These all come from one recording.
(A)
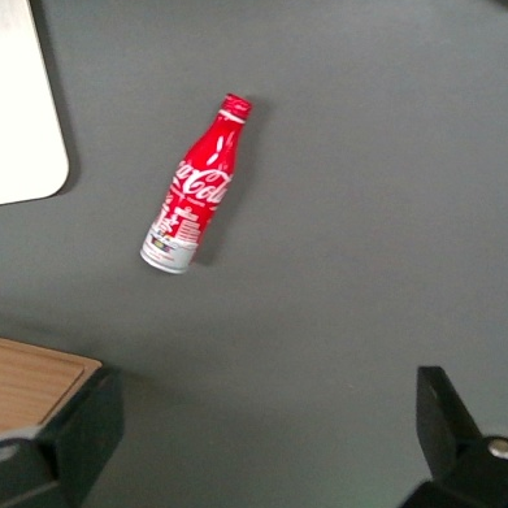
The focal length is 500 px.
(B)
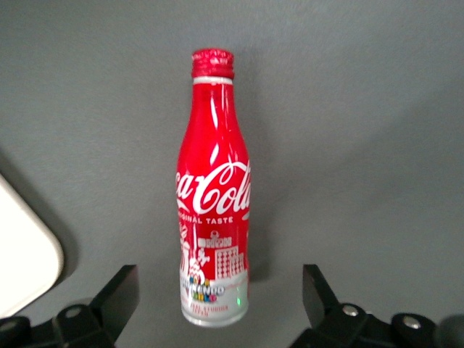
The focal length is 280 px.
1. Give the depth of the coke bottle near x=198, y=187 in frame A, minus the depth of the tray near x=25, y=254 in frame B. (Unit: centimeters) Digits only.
24.9
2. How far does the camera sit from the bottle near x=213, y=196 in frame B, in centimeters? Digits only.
17.5
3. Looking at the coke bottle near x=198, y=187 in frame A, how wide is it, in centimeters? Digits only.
5.3
